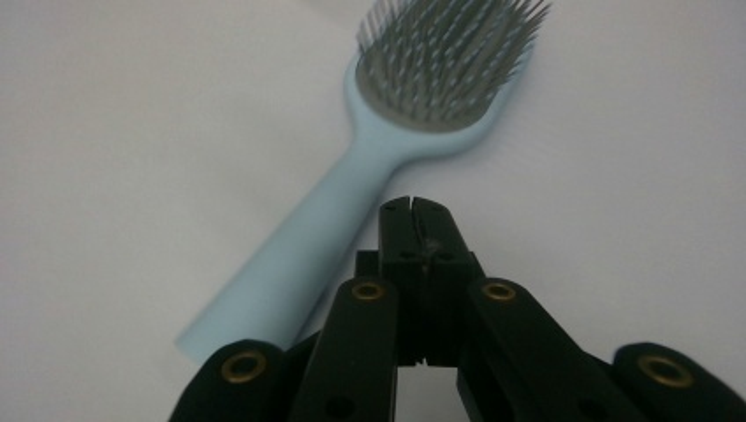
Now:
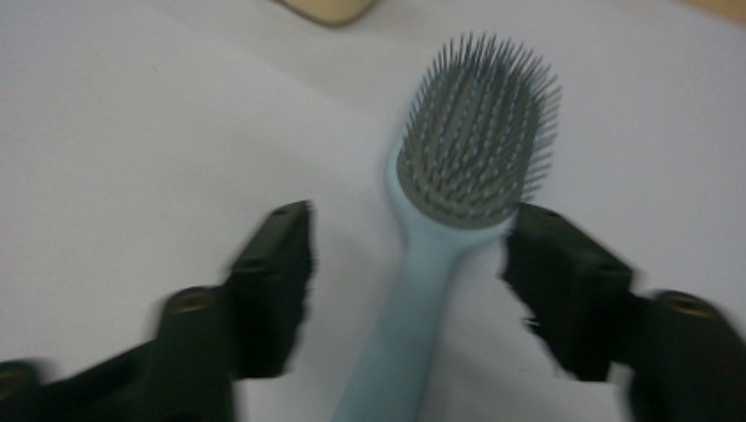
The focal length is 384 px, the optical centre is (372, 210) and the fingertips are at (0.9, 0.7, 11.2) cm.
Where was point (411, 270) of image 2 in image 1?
[351, 158]
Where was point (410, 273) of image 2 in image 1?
[350, 160]
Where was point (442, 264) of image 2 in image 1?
[383, 159]
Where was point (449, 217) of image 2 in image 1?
[403, 116]
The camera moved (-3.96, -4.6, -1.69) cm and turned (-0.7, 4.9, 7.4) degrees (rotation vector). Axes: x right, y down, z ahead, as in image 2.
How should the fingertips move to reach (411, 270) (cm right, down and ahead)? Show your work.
Same point in image 1: (351, 158)
Lens distortion: small
Without the rotation = (351, 158) rotated by (0.7, -4.9, -7.4) degrees = (311, 158)
Shift in y = 158 - 270 = -112 px
Pixels from centre = 158 - 210 = -52 px
Depth = (focal length * move down - pixels from centre * move ahead) / shift = (384 * (-4.6) - (-52) * (-1.69)) / (-112) = (-1766.4 - 87.88) / (-112) = -1854.28 / (-112) = 16.6 cm
Right of the camera = (x - centre x) * depth / focal length = (411 - 372) * 16.6 / 384 = 1.7 cm
Down from the camera = (y - centre y) * depth / focal length = (270 - 210) * 16.6 / 384 = 2.6 cm
Offset = (right, down, depth) - fingertips = (1.7, 2.6, 16.6) - (0.9, 0.7, 11.2) = (0.8, 1.9, 5.4) cm
Between the fingers? no
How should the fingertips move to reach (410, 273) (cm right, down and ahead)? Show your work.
Same point in image 1: (350, 160)
Lens distortion: small
Without the rotation = (350, 160) rotated by (0.7, -4.9, -7.4) degrees = (310, 160)
Shift in y = 160 - 273 = -113 px
Pixels from centre = 160 - 210 = -50 px
Depth = (focal length * move down - pixels from centre * move ahead) / shift = (384 * (-4.6) - (-50) * (-1.69)) / (-113) = (-1766.4 - 84.5) / (-113) = -1850.9 / (-113) = 16.4 cm
Right of the camera = (x - centre x) * depth / focal length = (410 - 372) * 16.4 / 384 = 1.6 cm
Down from the camera = (y - centre y) * depth / focal length = (273 - 210) * 16.4 / 384 = 2.7 cm
Offset = (right, down, depth) - fingertips = (1.6, 2.7, 16.4) - (0.9, 0.7, 11.2) = (0.7, 2.0, 5.2) cm
Between the fingers? no
